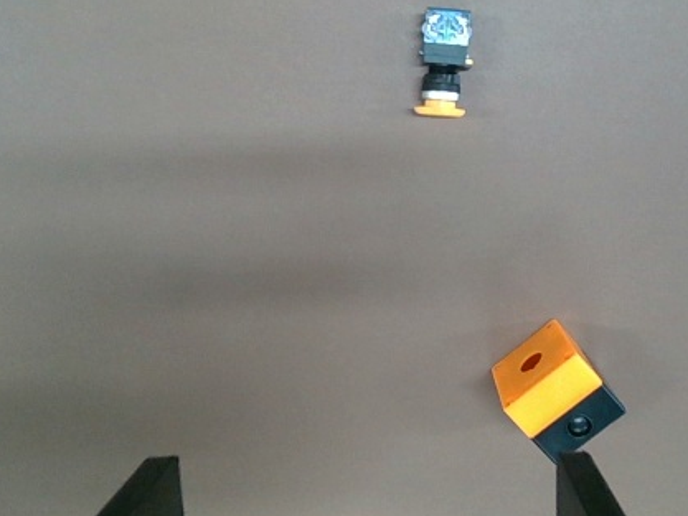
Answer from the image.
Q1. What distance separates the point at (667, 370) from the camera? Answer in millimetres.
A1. I'd say 536mm.

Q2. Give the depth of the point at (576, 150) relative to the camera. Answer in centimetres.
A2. 49.2cm from the camera.

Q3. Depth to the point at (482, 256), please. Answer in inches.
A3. Roughly 20.6in from the viewpoint.

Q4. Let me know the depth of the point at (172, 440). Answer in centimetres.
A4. Around 59.6cm.

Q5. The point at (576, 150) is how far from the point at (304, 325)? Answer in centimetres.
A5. About 26.9cm, straight-line.

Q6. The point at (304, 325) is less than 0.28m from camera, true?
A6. No

